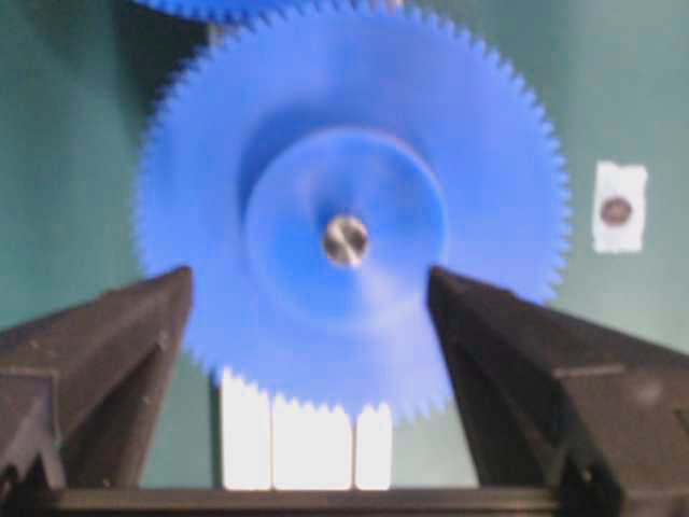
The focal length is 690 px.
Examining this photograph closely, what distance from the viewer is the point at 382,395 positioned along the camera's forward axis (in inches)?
8.36

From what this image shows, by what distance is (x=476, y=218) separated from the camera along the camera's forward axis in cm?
19.6

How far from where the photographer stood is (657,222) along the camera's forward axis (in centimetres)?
24.8

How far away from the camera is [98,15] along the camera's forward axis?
242 mm

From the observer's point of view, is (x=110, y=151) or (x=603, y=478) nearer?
(x=603, y=478)

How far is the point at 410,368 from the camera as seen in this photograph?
0.209 m

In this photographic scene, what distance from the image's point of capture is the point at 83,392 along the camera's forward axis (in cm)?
10.6

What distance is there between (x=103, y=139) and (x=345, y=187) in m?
0.111

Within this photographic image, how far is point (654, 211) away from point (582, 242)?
27 millimetres

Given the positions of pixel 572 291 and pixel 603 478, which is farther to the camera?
pixel 572 291

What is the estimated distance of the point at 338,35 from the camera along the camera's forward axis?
187 mm

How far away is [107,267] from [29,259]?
0.031 metres

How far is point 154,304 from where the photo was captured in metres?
0.136

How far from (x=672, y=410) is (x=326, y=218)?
4.53 inches

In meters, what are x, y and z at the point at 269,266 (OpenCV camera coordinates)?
(-0.018, 0.004, 0.195)

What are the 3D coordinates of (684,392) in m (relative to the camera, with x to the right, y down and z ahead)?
(0.046, 0.018, 0.090)

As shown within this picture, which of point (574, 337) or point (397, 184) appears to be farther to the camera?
point (397, 184)

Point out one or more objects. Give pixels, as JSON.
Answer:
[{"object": "small gear", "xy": [226, 9]}]
